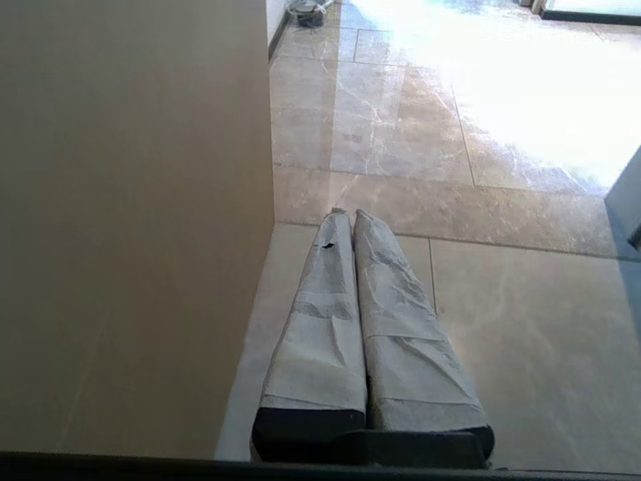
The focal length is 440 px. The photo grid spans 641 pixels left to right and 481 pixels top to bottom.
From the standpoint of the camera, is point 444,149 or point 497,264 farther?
point 444,149

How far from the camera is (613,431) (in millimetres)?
808

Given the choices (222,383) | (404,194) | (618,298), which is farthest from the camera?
(404,194)

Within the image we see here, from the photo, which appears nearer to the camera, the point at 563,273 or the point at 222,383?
the point at 222,383

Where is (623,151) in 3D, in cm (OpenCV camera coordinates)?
(103.8, -30.3, 151.1)

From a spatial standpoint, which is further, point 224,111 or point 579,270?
point 579,270

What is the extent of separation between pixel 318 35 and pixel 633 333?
1812mm

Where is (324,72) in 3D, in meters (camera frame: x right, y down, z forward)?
(0.012, -0.707, 1.839)

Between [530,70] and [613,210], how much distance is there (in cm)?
97.0

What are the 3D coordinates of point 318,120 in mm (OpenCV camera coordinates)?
(-11, -427, 1560)

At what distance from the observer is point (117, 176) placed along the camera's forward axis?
1.136ft

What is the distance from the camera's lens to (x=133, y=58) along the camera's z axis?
357mm

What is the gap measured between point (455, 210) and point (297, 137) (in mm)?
577

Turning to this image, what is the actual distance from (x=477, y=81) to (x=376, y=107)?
0.523 meters

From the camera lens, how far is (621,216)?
1.215 meters

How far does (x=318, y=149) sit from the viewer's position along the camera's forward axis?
142.7 centimetres

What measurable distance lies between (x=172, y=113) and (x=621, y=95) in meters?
2.015

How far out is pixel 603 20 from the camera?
243.8cm

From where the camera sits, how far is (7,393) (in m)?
0.244

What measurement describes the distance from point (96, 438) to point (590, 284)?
3.635 ft

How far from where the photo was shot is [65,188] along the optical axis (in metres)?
0.282

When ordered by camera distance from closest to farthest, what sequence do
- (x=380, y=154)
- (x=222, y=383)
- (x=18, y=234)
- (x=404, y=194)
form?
(x=18, y=234) → (x=222, y=383) → (x=404, y=194) → (x=380, y=154)

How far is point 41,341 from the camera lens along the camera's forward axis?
0.891 ft
